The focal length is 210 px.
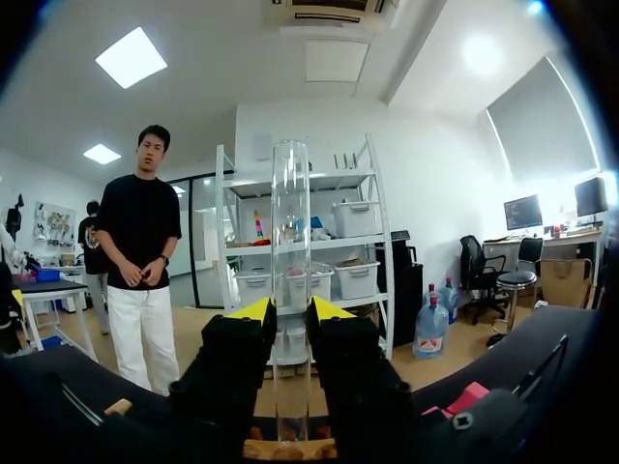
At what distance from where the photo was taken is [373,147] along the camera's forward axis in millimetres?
1359

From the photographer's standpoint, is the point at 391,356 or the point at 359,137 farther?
the point at 359,137

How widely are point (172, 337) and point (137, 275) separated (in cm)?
44.6

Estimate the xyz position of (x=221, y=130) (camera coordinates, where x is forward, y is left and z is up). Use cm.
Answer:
(238.9, 100.0, 126.7)

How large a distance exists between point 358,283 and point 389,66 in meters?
1.968

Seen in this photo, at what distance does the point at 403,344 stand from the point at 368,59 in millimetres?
2562

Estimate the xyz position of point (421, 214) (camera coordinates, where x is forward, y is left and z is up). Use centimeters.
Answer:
(175.3, -122.6, 10.6)

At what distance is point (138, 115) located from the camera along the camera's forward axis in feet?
5.447

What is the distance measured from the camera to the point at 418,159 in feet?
5.902

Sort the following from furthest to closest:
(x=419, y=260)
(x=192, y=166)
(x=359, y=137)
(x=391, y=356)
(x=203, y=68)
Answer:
(x=192, y=166), (x=359, y=137), (x=419, y=260), (x=203, y=68), (x=391, y=356)

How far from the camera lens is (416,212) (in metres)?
1.759

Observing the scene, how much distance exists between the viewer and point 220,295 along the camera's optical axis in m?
3.046

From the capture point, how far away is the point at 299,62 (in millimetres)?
1396

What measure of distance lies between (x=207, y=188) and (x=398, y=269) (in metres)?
3.031

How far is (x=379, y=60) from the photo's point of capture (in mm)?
1309

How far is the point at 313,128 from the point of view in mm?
1887

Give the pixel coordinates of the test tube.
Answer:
(291, 222)

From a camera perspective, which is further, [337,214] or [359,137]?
[359,137]
